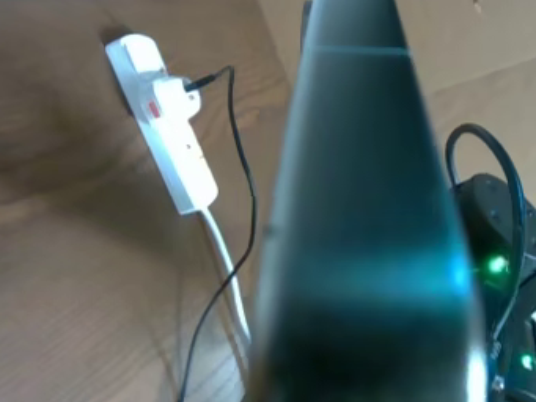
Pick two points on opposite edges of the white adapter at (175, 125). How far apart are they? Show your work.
Physical span ≈ 20.3 cm
Endpoints: (134, 35), (211, 202)
Span in pixels = √((211 - 134)² + (202 - 35)²) = 184 px
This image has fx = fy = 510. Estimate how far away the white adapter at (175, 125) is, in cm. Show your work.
Depth = focal length × physical span / span in pixels = 510 × 20.3 / 184 = 56.3 cm
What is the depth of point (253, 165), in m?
0.76
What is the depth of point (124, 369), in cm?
45.9
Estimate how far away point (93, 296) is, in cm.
44.8
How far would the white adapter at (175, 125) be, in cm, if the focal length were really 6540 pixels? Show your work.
Depth = focal length × physical span / span in pixels = 6540 × 20.3 / 184 = 721.5 cm
